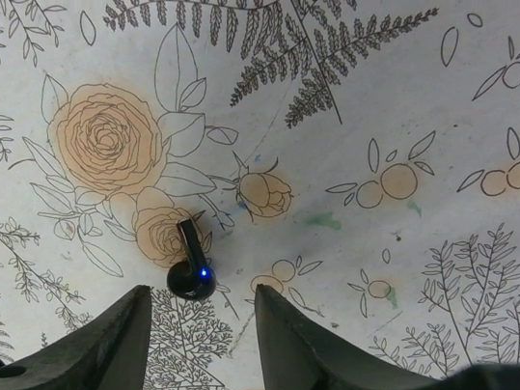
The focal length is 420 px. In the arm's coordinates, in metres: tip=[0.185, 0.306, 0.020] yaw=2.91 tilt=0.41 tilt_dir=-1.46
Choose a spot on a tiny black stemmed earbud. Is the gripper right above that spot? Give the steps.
Tiny black stemmed earbud: pixel (190, 277)
Spot straight below the gripper: (204, 278)
Offset right in the image ≈ -0.005 m
Offset up in the image ≈ 0.000 m
Image right, in the arm's axes = (cos(yaw), sin(yaw)) = (cos(2.91), sin(2.91)) = (-0.973, 0.230)
Image up, in the arm's axes = (-sin(yaw), cos(yaw)) = (-0.230, -0.973)
Move = offset right × image right + offset up × image up = -0.005 × (-0.973, 0.230) + 0.000 × (-0.230, -0.973) = (0.005, -0.001) m
New position = tip + move = (0.185, 0.306) + (0.005, -0.001) = (0.190, 0.305) m
Distance to move = √(0.005² + (-0.001)²) = 0.005 m
Lined up (within 0.02 m)? 0.005 < 0.02, so yes
